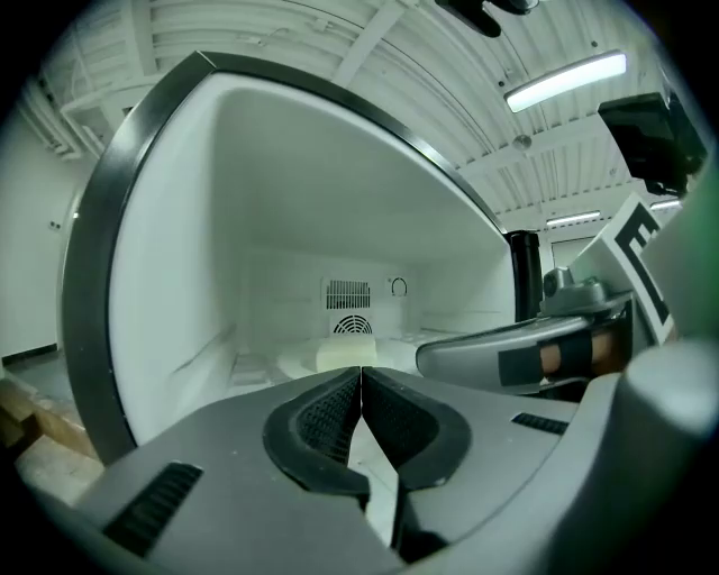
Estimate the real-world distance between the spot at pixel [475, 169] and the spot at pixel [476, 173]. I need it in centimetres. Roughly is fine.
They're about 10 centimetres apart.
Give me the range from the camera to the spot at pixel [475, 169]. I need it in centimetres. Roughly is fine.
The camera is 279 centimetres from the spot at pixel [475, 169].
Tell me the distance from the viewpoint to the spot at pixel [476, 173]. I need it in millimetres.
It's 2818 millimetres away.
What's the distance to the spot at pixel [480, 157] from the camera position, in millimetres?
Roughly 2598 millimetres.
